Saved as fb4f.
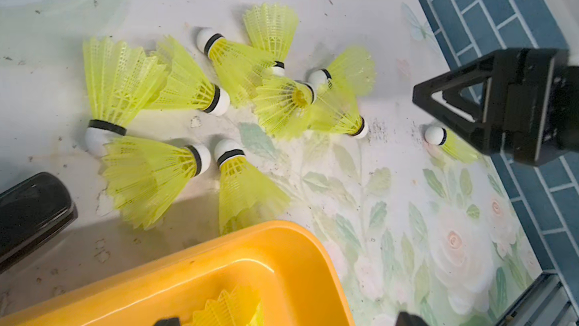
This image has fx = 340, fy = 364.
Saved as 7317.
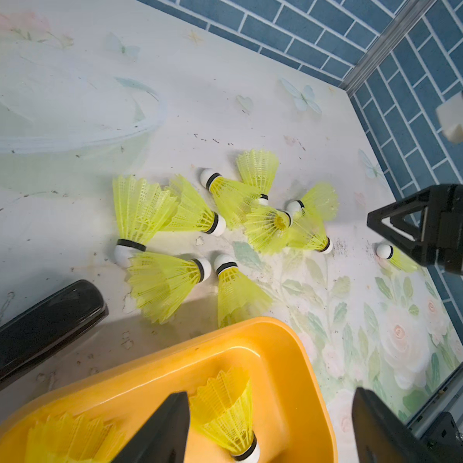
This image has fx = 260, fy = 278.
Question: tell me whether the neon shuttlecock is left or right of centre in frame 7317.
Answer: left

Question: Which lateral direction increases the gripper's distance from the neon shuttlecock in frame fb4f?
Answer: right

